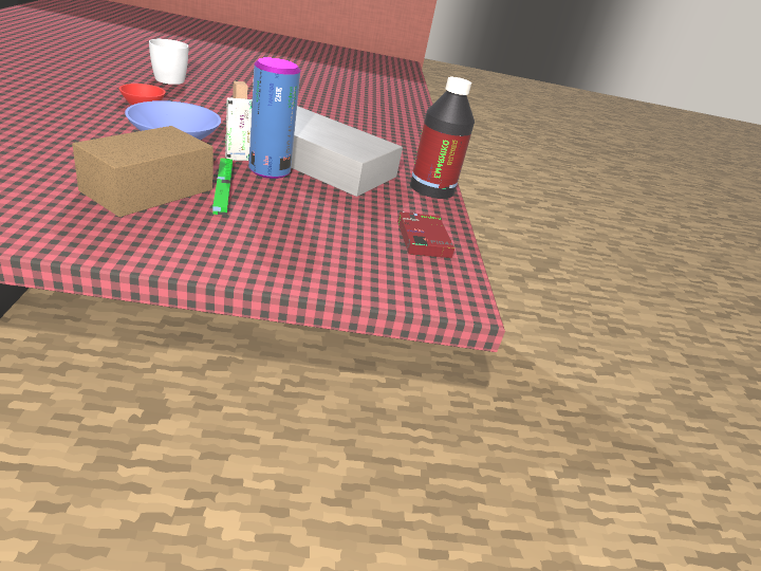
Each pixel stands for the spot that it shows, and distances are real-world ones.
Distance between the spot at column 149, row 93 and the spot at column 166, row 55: 93 mm
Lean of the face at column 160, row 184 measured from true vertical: 0 degrees
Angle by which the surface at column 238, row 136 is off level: 90 degrees
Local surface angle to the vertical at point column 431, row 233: 90 degrees
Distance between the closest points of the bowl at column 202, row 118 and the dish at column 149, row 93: 60 mm
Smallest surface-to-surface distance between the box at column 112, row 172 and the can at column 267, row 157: 70 mm
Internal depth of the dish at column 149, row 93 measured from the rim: 16 mm
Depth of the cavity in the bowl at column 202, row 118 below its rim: 30 mm
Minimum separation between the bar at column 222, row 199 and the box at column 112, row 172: 4 mm
